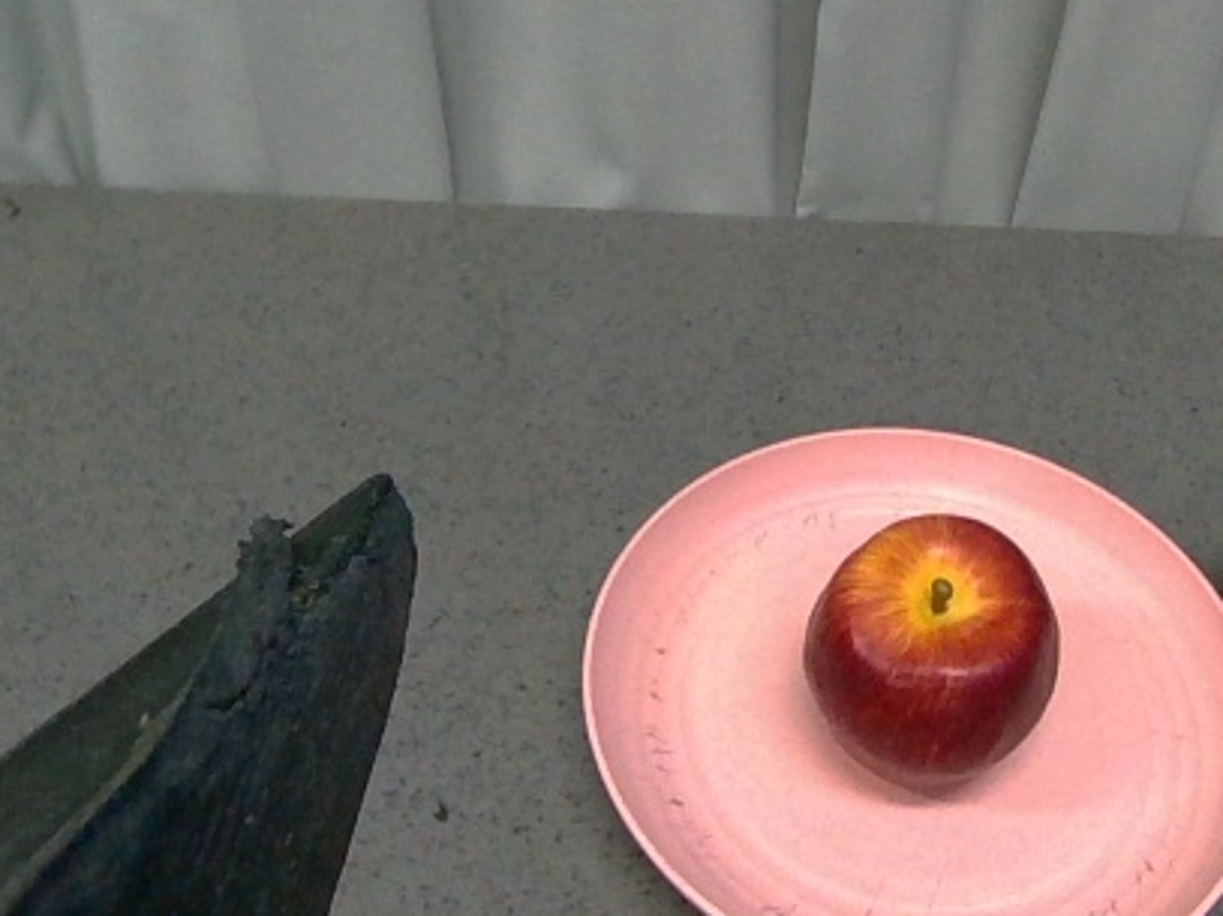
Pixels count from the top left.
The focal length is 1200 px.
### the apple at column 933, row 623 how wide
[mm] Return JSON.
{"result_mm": 77}

